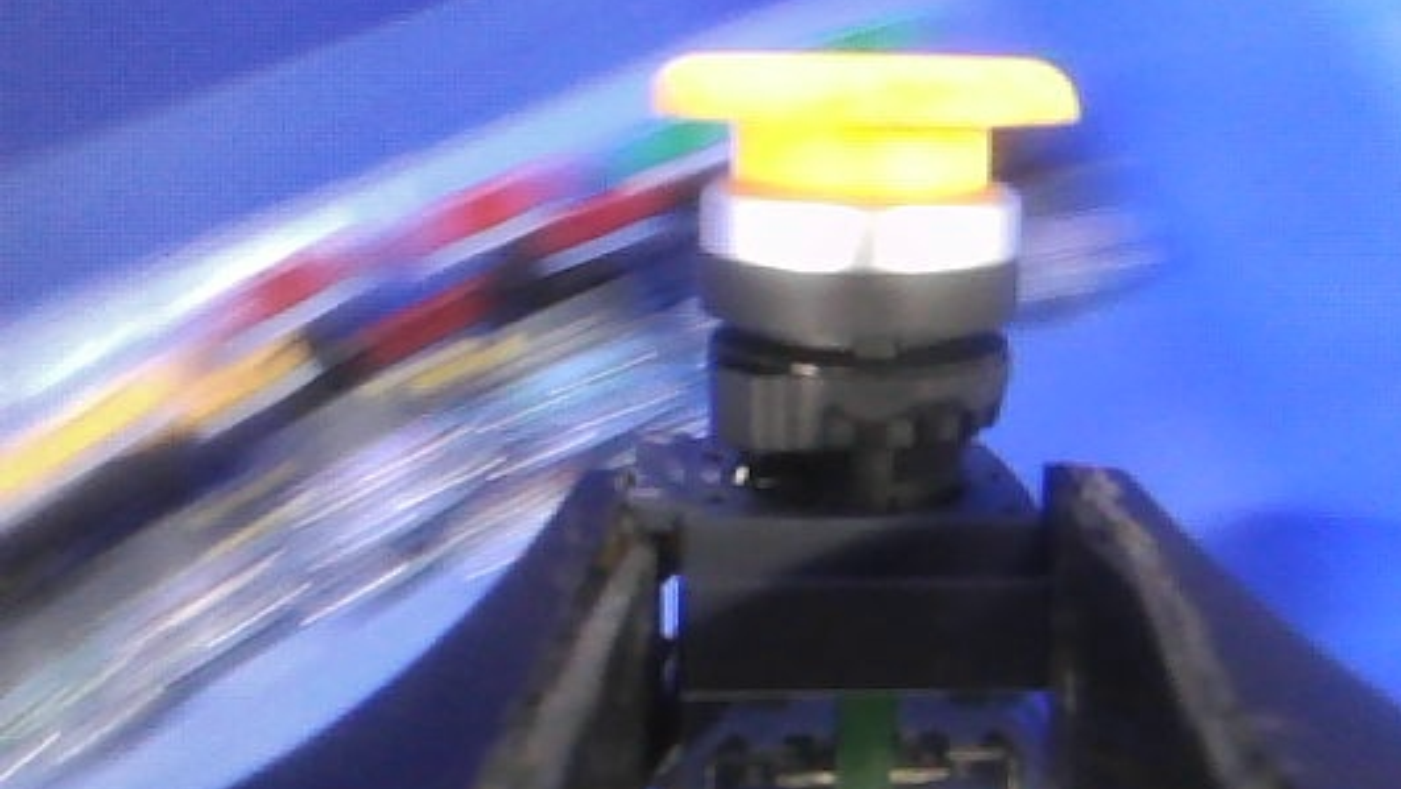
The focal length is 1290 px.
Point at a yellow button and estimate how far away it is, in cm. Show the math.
Location: (829, 125)
Edges: (863, 198), (868, 53)
Span in the image = √((868 - 863)² + (198 - 53)²) = 145 px
Physical span ≈ 1.1 cm
Depth = focal length × physical span / span in the image = 1290 × 1.1 / 145 = 9.8 cm
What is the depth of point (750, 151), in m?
0.102
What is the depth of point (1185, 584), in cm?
9.1
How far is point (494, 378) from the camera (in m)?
0.320
